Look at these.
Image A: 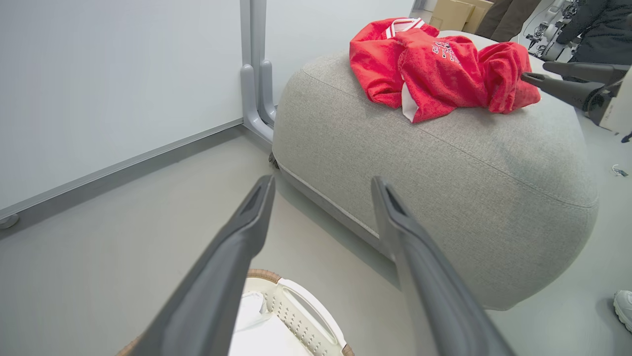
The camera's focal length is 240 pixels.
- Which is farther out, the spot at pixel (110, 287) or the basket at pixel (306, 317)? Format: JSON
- {"answer": "spot at pixel (110, 287)"}
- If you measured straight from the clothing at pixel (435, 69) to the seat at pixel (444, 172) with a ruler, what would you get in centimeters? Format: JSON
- {"answer_cm": 14.1}
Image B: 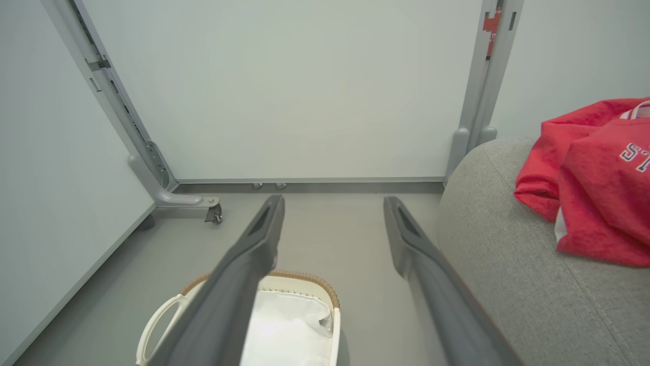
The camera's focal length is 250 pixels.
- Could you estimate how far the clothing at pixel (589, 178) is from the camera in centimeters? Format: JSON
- {"answer_cm": 20.5}
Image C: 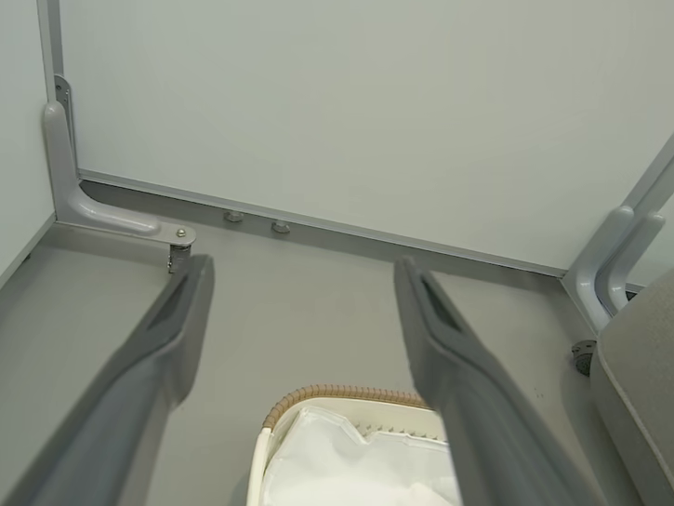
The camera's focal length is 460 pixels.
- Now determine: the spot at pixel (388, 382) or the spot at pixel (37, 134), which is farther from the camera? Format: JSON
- {"answer": "spot at pixel (388, 382)"}
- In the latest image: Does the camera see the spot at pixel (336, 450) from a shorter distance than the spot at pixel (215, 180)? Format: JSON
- {"answer": true}
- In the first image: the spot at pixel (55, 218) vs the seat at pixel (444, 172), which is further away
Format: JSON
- {"answer": "spot at pixel (55, 218)"}
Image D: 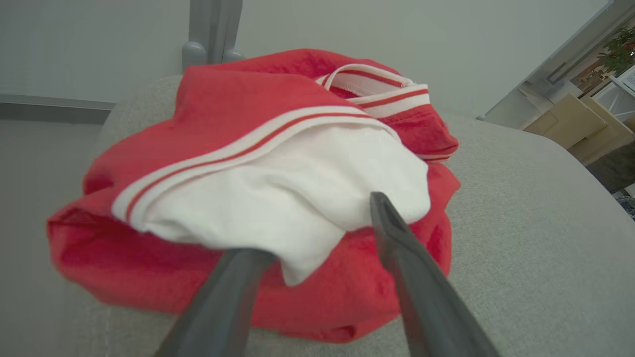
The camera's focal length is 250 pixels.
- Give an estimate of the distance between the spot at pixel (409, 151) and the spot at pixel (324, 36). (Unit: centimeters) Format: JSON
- {"answer_cm": 46.1}
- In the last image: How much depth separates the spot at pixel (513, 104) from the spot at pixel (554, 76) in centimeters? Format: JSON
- {"answer_cm": 62.2}
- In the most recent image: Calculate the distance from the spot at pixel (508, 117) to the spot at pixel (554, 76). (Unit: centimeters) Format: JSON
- {"answer_cm": 190.5}
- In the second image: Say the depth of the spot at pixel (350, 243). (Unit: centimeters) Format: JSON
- {"answer_cm": 67.9}
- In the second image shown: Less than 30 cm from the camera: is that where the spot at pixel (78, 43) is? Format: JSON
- {"answer": false}
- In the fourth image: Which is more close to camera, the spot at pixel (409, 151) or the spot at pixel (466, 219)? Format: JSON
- {"answer": "spot at pixel (409, 151)"}
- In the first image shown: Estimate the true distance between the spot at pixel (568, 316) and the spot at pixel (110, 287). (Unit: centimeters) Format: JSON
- {"answer_cm": 95.7}
